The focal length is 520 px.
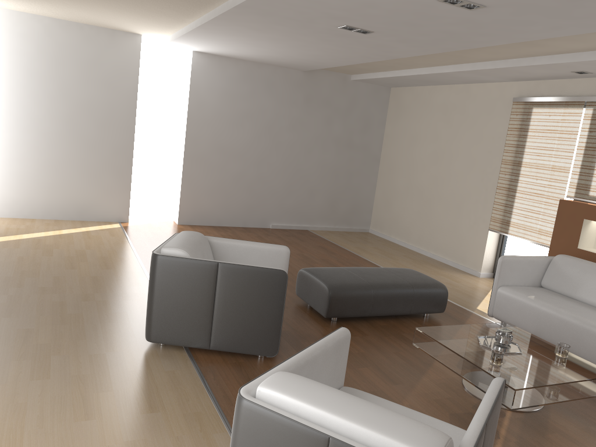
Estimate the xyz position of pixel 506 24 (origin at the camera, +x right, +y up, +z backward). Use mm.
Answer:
(1524, 1456, -3780)

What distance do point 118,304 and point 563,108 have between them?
16.6 ft

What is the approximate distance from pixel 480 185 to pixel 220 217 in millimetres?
3798

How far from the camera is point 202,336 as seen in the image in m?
3.44

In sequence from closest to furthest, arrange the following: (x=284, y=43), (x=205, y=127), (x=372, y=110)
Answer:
(x=284, y=43), (x=205, y=127), (x=372, y=110)

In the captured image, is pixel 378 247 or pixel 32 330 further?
pixel 378 247

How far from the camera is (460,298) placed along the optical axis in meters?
5.64

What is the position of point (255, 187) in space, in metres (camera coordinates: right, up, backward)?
(-0.67, 0.56, -8.09)

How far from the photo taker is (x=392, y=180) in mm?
8608

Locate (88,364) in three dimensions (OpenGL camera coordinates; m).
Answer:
(-1.28, -0.86, -3.16)

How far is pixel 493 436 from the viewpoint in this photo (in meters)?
2.03

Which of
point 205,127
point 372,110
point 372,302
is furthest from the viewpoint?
point 372,110

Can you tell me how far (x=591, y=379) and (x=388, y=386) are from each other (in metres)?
1.22

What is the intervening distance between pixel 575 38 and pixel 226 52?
435 cm

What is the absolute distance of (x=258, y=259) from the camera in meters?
4.07

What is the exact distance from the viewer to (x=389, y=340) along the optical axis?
4159 millimetres

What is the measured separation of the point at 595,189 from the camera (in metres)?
5.36

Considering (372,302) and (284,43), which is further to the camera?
(284,43)

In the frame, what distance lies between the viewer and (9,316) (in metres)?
3.69

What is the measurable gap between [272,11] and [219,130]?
138 inches

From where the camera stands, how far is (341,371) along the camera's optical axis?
2.45m

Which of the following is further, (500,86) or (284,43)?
(500,86)

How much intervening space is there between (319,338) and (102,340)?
1.58 meters
